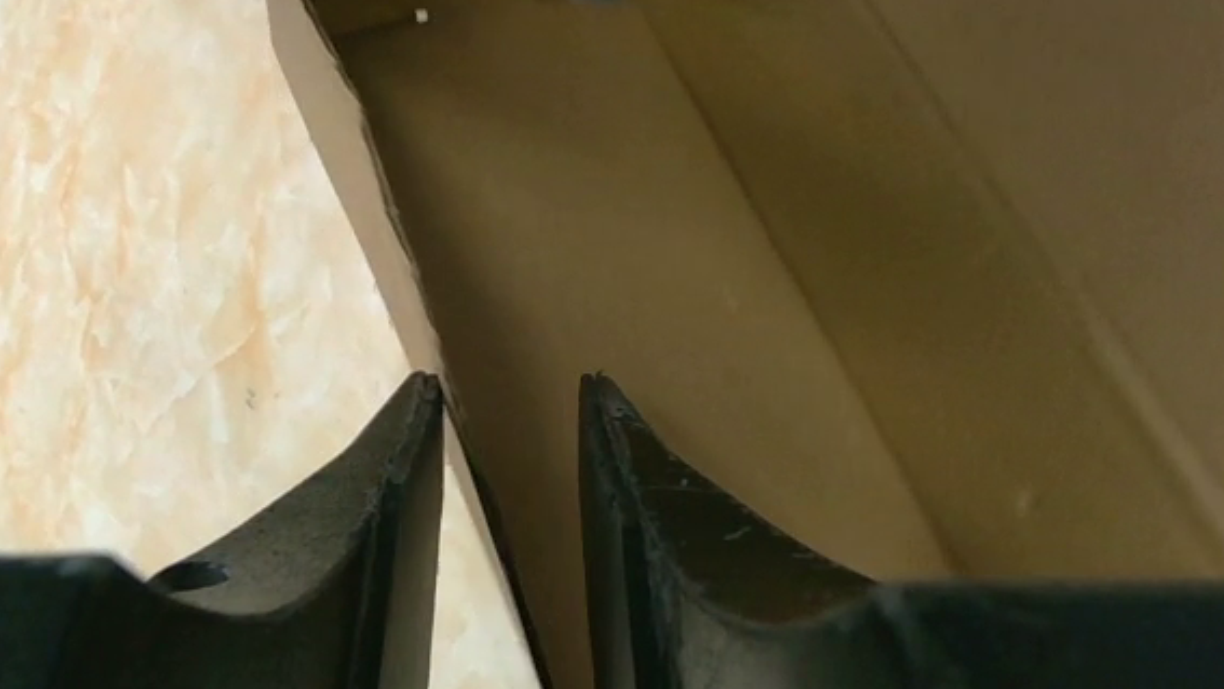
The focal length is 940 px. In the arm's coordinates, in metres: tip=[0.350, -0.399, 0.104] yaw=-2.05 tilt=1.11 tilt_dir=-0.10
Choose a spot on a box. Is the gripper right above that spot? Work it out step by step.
Box: pixel (937, 188)
Where the gripper would land: (666, 398)
Offset right in the picture ~ 0.049 m
Offset up in the picture ~ 0.042 m
Picture right, in the arm's axes = (cos(yaw), sin(yaw)) = (cos(-2.05), sin(-2.05)) = (-0.461, -0.887)
Picture up, in the arm's axes = (-sin(yaw), cos(yaw)) = (0.887, -0.461)
Move = offset right * picture right + offset up * picture up = 0.049 * (-0.461, -0.887) + 0.042 * (0.887, -0.461) = (0.015, -0.063) m
Goal = tip + move = (0.350, -0.399) + (0.015, -0.063) = (0.365, -0.462) m
Length of the move = sqrt(0.015**2 + (-0.063)**2) = 0.065 m
Lined up (within 0.02 m)? 0.065 >= 0.02, so no
